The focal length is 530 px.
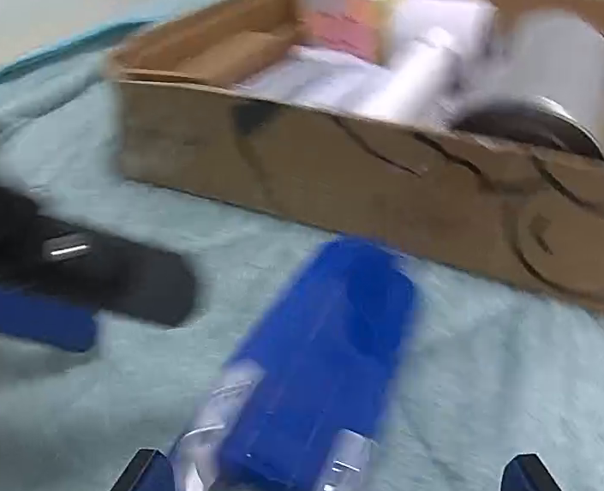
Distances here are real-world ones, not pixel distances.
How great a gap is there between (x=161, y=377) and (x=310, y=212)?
0.322 ft

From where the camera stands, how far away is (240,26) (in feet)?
1.256

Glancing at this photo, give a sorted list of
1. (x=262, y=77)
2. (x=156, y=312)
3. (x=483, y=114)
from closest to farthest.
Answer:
1. (x=156, y=312)
2. (x=483, y=114)
3. (x=262, y=77)

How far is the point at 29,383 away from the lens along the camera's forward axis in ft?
0.642

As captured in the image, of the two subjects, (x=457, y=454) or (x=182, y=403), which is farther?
(x=182, y=403)

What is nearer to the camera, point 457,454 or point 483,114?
point 457,454

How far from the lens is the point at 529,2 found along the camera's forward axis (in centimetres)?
42.2

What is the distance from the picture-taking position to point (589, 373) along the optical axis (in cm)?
17.5

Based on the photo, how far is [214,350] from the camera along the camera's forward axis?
202 millimetres

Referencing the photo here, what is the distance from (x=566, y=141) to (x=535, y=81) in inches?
1.89

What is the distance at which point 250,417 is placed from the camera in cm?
13.3

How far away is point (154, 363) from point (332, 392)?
0.085m

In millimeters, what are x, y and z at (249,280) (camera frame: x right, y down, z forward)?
(-23, 15, 232)

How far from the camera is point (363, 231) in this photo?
0.228 m

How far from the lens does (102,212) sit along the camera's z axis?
296 mm

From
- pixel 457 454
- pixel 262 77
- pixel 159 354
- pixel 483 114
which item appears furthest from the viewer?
pixel 262 77

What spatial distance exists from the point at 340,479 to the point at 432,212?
0.362ft

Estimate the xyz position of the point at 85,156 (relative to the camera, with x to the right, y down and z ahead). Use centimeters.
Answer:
(-15.6, -6.8, 35.6)

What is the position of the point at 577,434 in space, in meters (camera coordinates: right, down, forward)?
(0.095, 0.063, 0.155)

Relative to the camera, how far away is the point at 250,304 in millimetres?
220

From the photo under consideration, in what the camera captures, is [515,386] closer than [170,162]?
Yes

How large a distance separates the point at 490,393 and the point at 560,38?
0.190 m

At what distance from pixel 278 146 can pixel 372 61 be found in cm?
12.0
